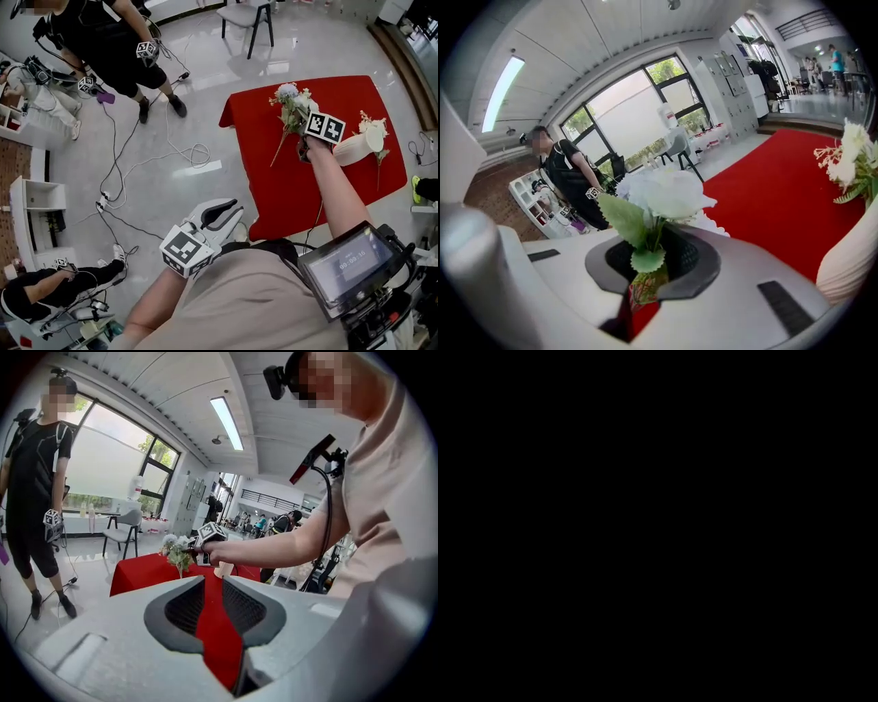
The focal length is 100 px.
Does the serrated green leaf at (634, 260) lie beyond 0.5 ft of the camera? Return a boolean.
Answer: False
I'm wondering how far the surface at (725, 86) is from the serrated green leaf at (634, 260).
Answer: 8.8 ft.
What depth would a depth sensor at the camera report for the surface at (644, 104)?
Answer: 7.3 ft.
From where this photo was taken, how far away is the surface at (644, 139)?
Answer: 8.4 ft.
